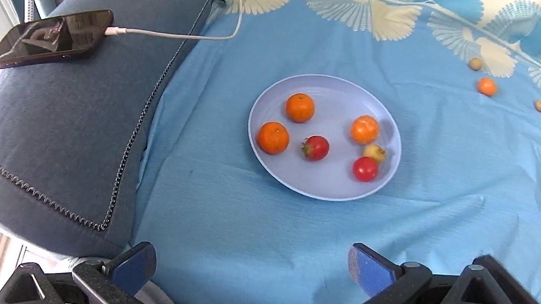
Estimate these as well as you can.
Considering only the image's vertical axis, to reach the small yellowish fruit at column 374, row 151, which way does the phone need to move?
down
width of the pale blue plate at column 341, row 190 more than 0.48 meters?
no
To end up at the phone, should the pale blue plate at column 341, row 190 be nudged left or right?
left
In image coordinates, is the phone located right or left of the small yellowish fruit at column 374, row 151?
left
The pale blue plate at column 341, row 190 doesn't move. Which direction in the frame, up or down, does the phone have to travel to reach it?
down
